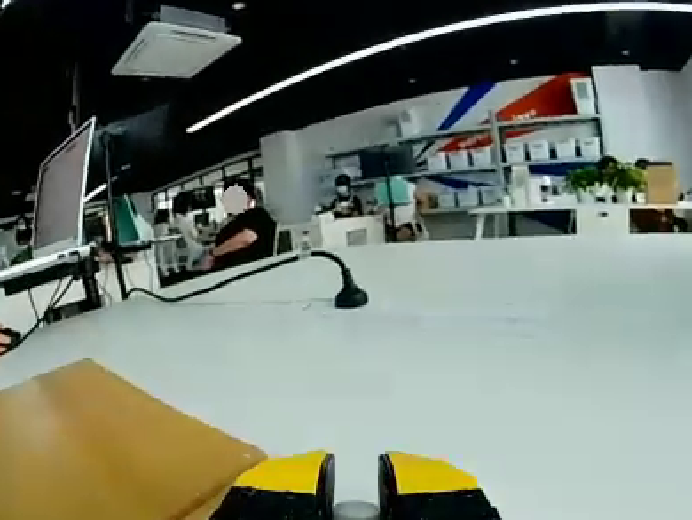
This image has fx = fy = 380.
1. In three-dimensional space, how far apart are pixel column 572, row 442 and pixel column 554, row 224?
476.0 centimeters
2. In three-dimensional space, how far apart are pixel column 529, row 277 and pixel column 511, row 423?
30.3 centimeters
3. In three-dimensional space, how far apart are pixel column 62, row 441 and pixel column 290, row 453?
10.7 centimeters
4. Which one is more in the foreground, pixel column 424, row 504 or pixel column 572, row 442?
Pixel column 424, row 504
5. distance camera pixel column 511, row 423
14.8 centimeters
6. Depth to pixel column 290, row 453, please.
15.3 centimeters
